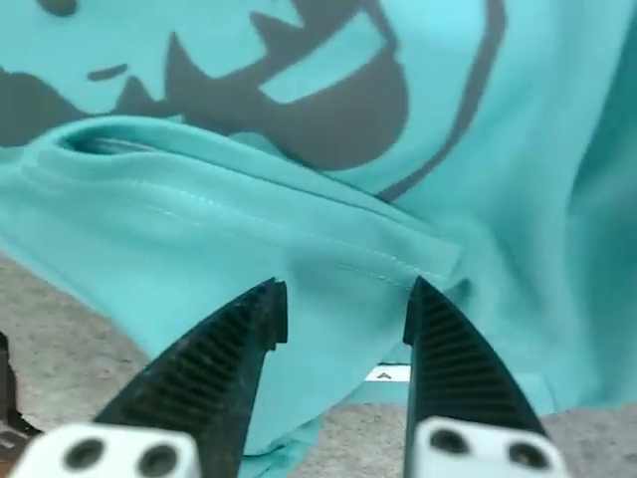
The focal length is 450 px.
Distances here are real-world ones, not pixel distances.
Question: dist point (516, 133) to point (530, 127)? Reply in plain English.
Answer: The direct distance between point (516, 133) and point (530, 127) works out to 0.3cm.

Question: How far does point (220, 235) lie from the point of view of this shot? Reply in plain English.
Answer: The distance from the camera to point (220, 235) is 12.3cm.

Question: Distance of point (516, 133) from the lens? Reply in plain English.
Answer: From the look of it, point (516, 133) is 11.1cm from the camera.

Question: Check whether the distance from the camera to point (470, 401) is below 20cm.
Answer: Yes.

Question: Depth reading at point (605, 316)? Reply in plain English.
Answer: The camera sees point (605, 316) at a depth of 13.6cm.

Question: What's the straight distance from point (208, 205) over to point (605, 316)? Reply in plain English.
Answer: The Euclidean distance from point (208, 205) to point (605, 316) measures 12.1cm.

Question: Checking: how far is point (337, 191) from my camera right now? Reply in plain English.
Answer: The estimated depth of point (337, 191) from the camera is 11.8cm.

